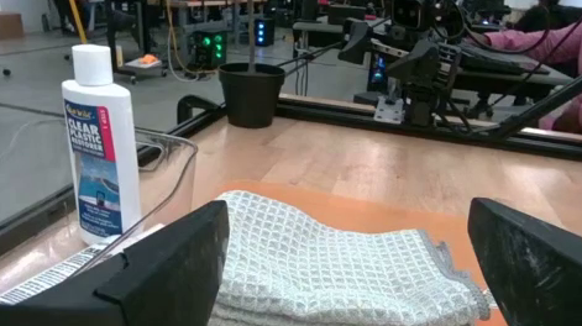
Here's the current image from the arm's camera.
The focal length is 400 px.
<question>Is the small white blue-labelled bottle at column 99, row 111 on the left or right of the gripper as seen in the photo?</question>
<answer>left</answer>
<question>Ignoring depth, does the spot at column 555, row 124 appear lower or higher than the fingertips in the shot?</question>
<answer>higher</answer>
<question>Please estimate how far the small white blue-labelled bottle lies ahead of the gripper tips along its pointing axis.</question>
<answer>~200 mm</answer>
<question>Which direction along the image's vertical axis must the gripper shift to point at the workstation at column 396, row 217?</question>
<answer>down</answer>
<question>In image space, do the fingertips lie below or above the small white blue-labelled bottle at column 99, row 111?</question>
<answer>below</answer>
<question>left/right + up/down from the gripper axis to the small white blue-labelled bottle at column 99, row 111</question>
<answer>left: 173 mm, down: 27 mm</answer>
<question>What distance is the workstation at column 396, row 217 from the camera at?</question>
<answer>~442 mm</answer>
